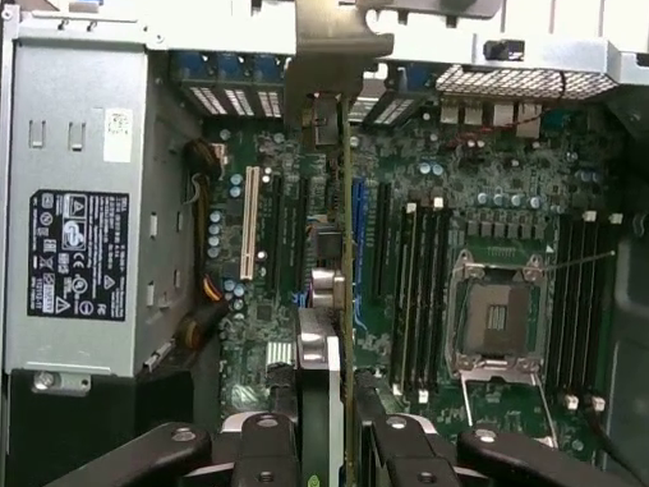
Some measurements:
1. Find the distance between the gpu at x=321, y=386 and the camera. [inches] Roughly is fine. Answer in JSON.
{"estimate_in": 5}
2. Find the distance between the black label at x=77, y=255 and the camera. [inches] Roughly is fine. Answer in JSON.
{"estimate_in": 10}
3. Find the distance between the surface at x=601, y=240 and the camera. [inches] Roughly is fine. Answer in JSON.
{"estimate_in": 16}
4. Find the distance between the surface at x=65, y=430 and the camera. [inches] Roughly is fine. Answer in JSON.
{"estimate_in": 10}
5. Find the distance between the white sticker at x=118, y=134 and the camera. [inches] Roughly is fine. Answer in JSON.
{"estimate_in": 10}
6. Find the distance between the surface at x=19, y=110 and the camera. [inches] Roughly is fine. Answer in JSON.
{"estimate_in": 9}
